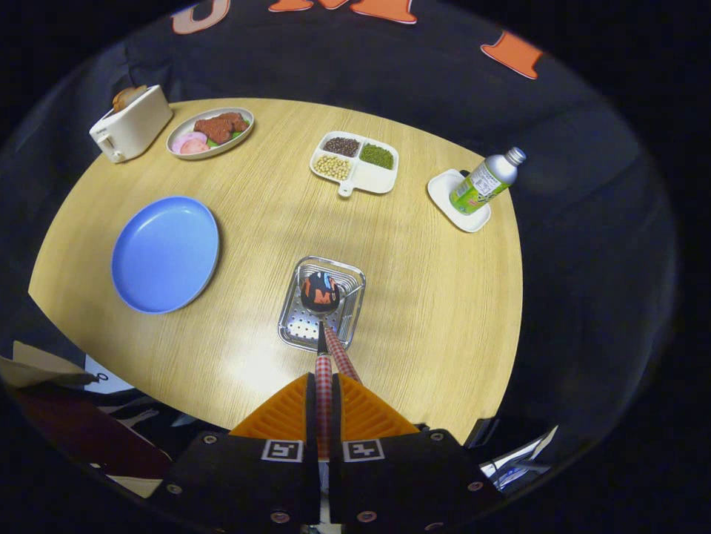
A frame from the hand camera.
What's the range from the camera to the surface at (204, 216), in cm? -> 31.2 cm.
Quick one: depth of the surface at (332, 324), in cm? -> 31.0 cm.
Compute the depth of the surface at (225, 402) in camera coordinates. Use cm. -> 25.0 cm.
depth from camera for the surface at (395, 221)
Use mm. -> 394 mm.
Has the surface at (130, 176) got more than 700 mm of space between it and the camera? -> No.
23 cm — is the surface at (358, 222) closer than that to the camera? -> No.
